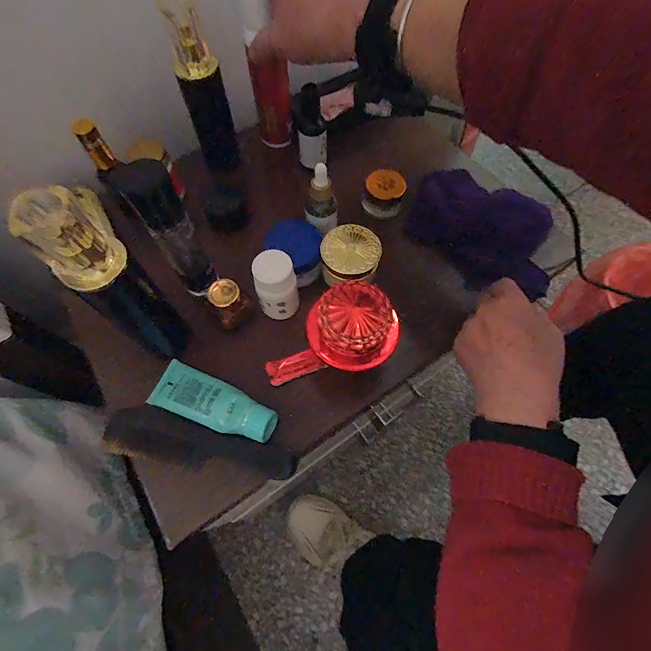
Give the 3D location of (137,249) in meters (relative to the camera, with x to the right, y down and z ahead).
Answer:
(-0.206, -0.085, 0.390)

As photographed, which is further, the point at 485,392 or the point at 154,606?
the point at 154,606

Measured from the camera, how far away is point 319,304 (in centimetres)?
27.2

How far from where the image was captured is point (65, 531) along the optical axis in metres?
0.32

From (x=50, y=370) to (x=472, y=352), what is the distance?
0.43 m

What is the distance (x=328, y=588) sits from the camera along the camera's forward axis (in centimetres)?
64.8

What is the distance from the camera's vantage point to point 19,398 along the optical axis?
1.182 ft

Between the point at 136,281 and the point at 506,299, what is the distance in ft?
1.25

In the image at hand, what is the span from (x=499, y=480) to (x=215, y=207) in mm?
394

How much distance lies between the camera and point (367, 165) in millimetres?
455

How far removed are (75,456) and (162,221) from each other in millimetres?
268

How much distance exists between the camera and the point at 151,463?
291 millimetres

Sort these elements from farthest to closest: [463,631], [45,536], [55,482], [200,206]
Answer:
[200,206] > [55,482] > [45,536] > [463,631]

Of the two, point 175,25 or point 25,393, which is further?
point 25,393

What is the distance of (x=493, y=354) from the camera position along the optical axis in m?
0.28

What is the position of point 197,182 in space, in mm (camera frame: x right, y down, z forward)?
(-149, -167, 413)

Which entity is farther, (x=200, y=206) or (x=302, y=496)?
(x=302, y=496)

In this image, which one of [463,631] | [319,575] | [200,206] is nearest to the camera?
[463,631]

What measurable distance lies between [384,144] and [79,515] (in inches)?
20.40

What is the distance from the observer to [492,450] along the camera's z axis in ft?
0.77

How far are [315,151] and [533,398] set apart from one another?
1.131 ft

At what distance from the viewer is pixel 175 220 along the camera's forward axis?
1.329ft

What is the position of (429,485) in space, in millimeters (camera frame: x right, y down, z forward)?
(211, 320, 724)
